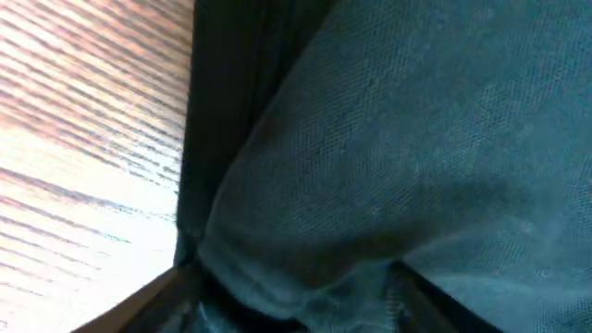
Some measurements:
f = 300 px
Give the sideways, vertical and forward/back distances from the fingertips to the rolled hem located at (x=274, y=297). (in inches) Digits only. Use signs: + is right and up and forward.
[-0.3, -0.4, 0.0]
